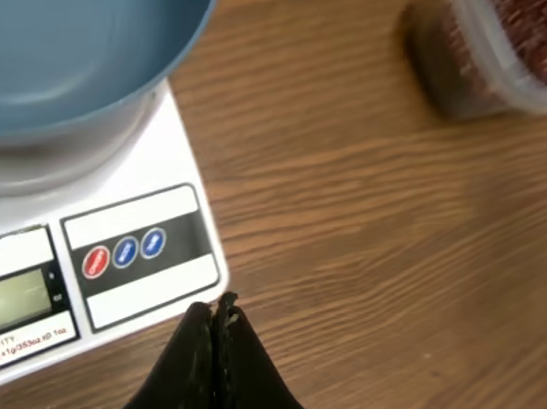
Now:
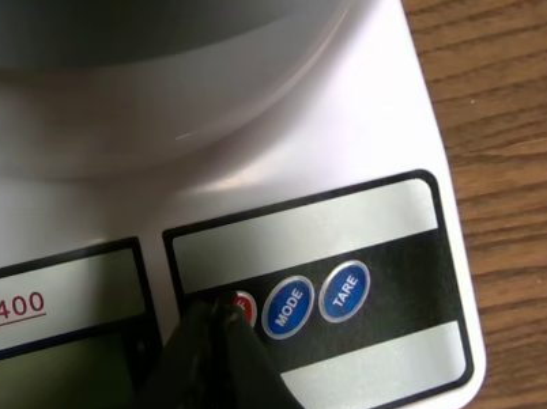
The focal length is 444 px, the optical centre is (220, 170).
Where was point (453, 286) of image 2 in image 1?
[207, 237]
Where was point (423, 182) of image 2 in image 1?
[189, 188]
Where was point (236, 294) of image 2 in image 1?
[98, 247]
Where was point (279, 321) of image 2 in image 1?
[121, 259]
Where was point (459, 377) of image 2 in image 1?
[214, 281]
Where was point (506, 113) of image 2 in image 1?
[242, 154]
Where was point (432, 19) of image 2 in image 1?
[201, 108]
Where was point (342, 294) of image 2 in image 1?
[151, 244]
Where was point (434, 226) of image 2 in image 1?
[196, 209]
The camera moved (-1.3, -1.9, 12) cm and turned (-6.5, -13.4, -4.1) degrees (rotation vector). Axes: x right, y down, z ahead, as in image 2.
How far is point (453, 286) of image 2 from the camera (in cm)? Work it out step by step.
Same point in image 1: (207, 237)
Lens distortion: small
With the camera's turn undone = (207, 237) rotated by (6.5, 13.4, 4.1) degrees = (309, 189)
Parallax in x = 309 - 453 = -144 px
Pixels from centre = 309 - 220 = 89 px
Depth = (focal length × move right - pixels from centre × move ahead) / parallax = (444 × (-1.3) - 89 × 12) / (-144) = (-577.2 - 1068) / (-144) = -1645.2 / (-144) = 11.4 cm
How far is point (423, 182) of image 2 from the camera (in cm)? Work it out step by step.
Same point in image 1: (189, 188)
Lens distortion: small
With the camera's turn undone = (189, 188) rotated by (6.5, 13.4, 4.1) degrees = (294, 139)
Parallax in x = 294 - 423 = -129 px
Pixels from centre = 294 - 220 = 74 px
Depth = (focal length × move right - pixels from centre × move ahead) / parallax = (444 × (-1.3) - 74 × 12) / (-129) = (-577.2 - 888) / (-129) = -1465.2 / (-129) = 11.4 cm
